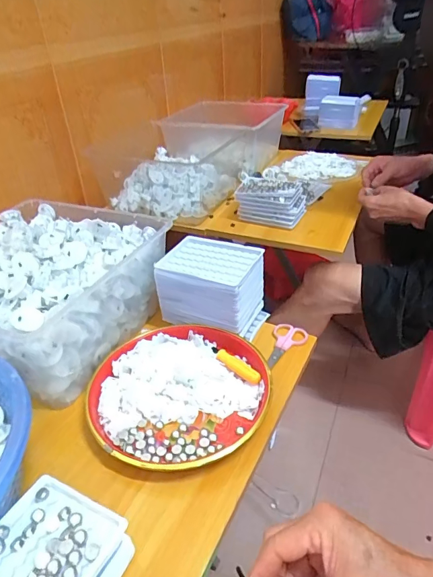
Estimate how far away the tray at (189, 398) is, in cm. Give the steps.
Opposite edges: (85, 399), (269, 399)
True size ≈ 22.9 cm
Size in the image = 269 - 85 = 184 px
Focal length ≈ 410 px
Distance from the camera = focal length × true size / size in the image = 410 × 22.9 / 184 = 51.0 cm
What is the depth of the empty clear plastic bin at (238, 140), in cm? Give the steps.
Opposite edges: (155, 123), (281, 126)
True size ≈ 36.1 cm
Size in the image = √((281 - 155)² + (126 - 123)²) = 126 px
Distance from the camera = focal length × true size / size in the image = 410 × 36.1 / 126 = 117.5 cm
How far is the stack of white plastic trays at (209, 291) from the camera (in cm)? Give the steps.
Opposite edges: (155, 286), (263, 286)
True size ≈ 15.8 cm
Size in the image = 263 - 155 = 108 px
Distance from the camera = focal length × true size / size in the image = 410 × 15.8 / 108 = 60.0 cm
